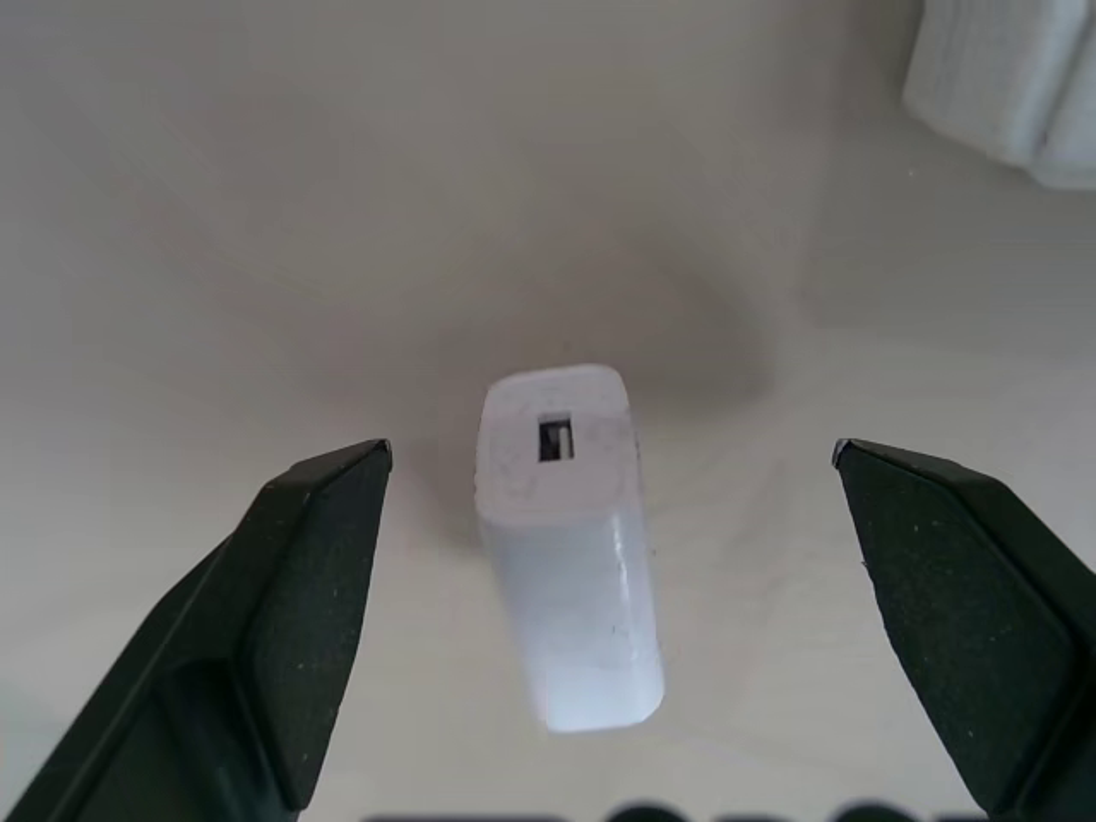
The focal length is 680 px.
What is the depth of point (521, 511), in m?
0.091
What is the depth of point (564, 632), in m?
0.101
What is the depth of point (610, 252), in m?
0.102
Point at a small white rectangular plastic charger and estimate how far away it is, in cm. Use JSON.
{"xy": [567, 538], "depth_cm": 9.1}
